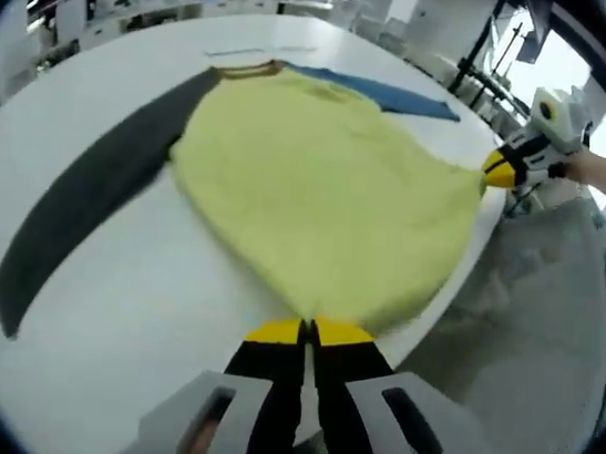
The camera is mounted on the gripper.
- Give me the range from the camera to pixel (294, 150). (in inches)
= 9.3
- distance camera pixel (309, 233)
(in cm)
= 17.4
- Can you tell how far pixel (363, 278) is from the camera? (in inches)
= 5.9
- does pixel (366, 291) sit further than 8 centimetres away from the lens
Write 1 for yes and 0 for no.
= 1
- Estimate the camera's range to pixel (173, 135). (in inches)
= 8.3
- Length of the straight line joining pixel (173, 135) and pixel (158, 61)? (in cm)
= 31.8
